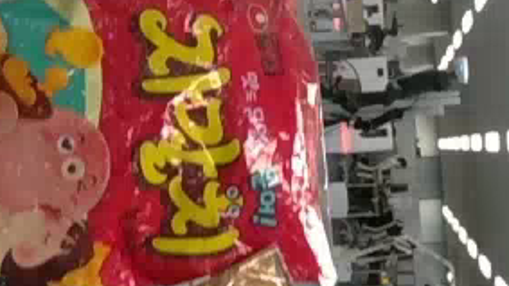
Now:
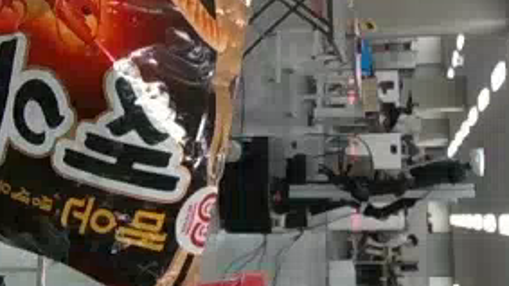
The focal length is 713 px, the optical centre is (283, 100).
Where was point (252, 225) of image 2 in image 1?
hidden
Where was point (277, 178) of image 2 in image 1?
hidden
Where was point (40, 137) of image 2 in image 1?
out of view
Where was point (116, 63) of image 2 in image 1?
out of view
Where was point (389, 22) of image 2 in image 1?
out of view
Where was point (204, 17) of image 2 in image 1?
out of view
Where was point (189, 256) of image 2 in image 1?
out of view
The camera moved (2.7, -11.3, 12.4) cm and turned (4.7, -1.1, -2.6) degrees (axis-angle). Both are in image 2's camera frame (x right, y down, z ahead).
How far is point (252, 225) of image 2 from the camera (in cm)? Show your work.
Same point in image 1: hidden, so can't triangulate
Depth by eye ≈ 382.1 cm
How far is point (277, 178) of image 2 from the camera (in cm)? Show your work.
Same point in image 1: hidden, so can't triangulate
Depth by eye ≈ 404.8 cm
